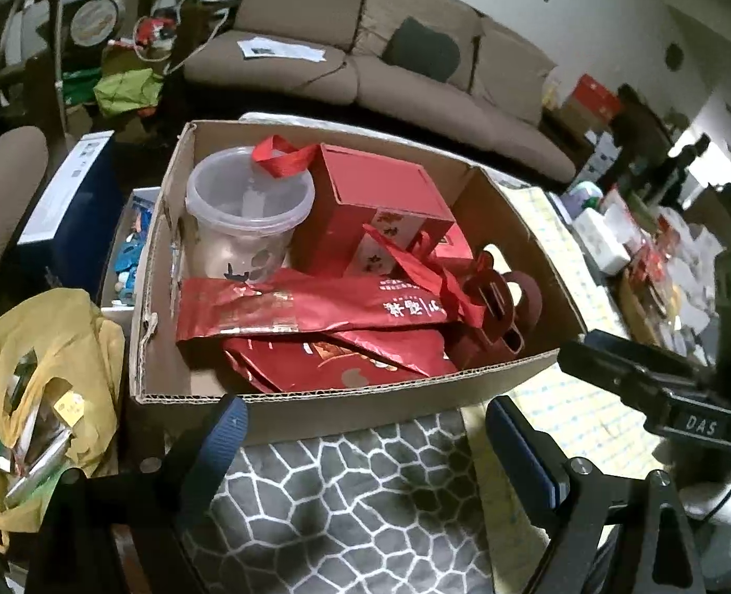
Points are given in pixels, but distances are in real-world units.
how far between pixel column 407, row 81 and pixel column 184, row 138
Roughly is fine. Reply in plain English. Straight-line distance, pixel column 407, row 81 to pixel column 184, row 138: 117 centimeters.
how far between pixel column 287, row 173 and pixel column 453, row 488
Roughly is fine. Reply in plain English. Straight-line distance, pixel column 287, row 173 to pixel column 453, row 488: 33 centimeters.
how far between pixel column 343, row 167 and pixel column 459, row 309
Roughly is fine. Reply in plain English. Straight-line distance, pixel column 343, row 167 to pixel column 459, row 309: 17 centimeters.
Determine whether pixel column 184, row 138 or pixel column 453, row 488 is closer to the camera. Answer in a sentence. Of pixel column 184, row 138 and pixel column 453, row 488, the camera is closer to pixel column 184, row 138.
Distance from camera: which is greater, pixel column 343, row 167 or pixel column 407, row 81? Answer in a sentence. Of pixel column 343, row 167 and pixel column 407, row 81, the one farther from the camera is pixel column 407, row 81.
